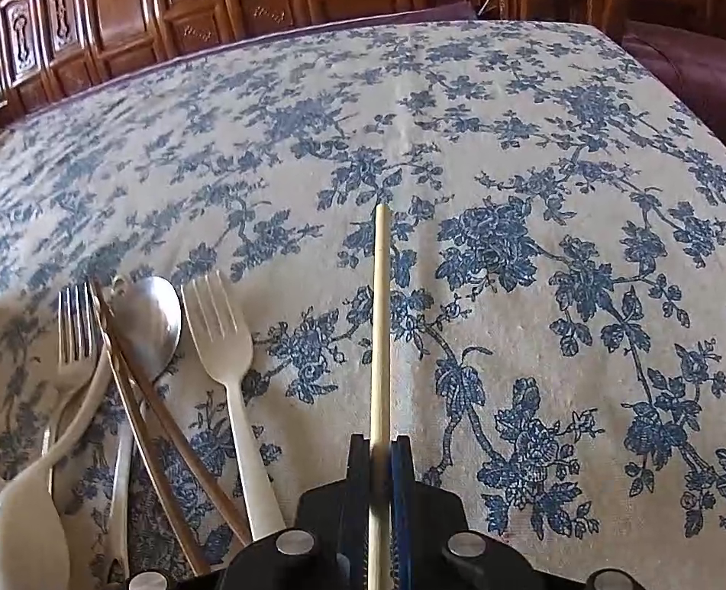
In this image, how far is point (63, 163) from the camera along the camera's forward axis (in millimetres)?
421

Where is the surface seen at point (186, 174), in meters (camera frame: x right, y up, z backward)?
(-0.129, 0.090, -0.322)

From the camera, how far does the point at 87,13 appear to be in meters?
1.103

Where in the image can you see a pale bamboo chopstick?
(380, 310)

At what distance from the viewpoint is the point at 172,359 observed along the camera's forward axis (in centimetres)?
19.6

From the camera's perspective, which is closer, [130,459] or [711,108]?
[130,459]

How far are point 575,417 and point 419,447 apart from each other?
0.056m

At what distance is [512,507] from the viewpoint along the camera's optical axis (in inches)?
5.15

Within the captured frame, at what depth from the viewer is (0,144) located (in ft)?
1.989

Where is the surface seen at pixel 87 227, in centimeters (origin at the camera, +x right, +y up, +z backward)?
(-20.3, 5.3, -30.2)

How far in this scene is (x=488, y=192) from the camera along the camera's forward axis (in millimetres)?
246

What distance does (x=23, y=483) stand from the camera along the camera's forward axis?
5.29 inches

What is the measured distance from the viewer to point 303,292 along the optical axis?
0.212 m

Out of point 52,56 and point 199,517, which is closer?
point 199,517

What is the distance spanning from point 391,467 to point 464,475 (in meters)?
0.040

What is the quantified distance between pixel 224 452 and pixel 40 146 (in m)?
0.580

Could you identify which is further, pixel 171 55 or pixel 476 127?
pixel 171 55

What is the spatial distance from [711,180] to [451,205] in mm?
177
